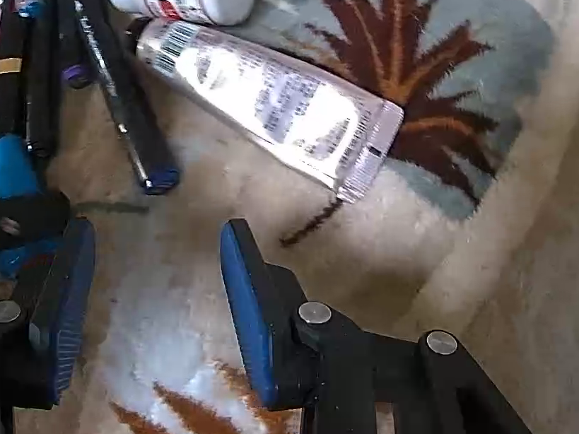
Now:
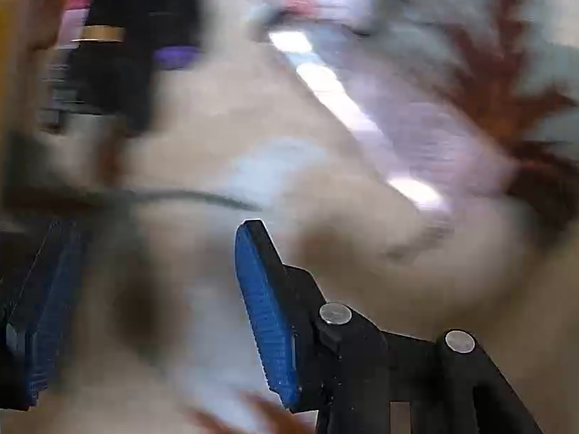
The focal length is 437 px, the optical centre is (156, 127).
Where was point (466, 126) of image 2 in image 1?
[353, 95]
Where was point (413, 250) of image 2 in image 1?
[311, 231]
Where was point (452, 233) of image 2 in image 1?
[352, 208]
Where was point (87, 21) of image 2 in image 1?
out of view
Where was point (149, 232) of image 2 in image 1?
hidden
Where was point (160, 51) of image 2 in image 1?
[59, 73]
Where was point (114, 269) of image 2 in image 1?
hidden
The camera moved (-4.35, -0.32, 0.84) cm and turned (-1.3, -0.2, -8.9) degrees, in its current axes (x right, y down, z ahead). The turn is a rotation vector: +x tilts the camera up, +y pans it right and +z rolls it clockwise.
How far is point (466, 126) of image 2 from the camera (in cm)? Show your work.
In image 1: (353, 95)
Lens distortion: too large to triangulate
Depth ≈ 13.0 cm
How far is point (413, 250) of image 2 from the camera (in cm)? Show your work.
In image 1: (311, 231)
Lens distortion: too large to triangulate
Depth ≈ 12.6 cm
